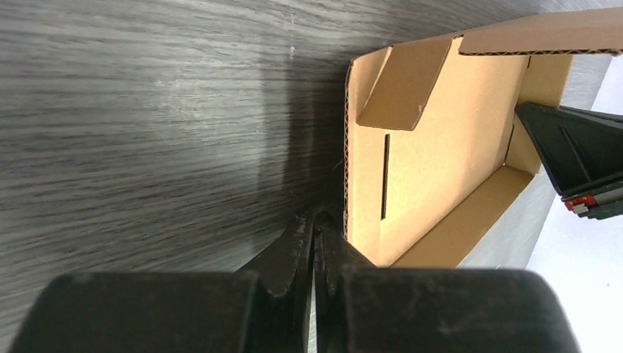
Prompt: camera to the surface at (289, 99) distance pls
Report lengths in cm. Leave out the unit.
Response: 12.3

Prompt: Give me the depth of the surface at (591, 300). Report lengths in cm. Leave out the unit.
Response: 67.6

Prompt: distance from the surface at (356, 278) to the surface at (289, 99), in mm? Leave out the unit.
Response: 97

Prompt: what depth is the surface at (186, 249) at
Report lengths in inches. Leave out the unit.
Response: 4.5

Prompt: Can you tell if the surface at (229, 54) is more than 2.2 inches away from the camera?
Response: Yes.

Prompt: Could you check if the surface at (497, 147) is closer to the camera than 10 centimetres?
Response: No.

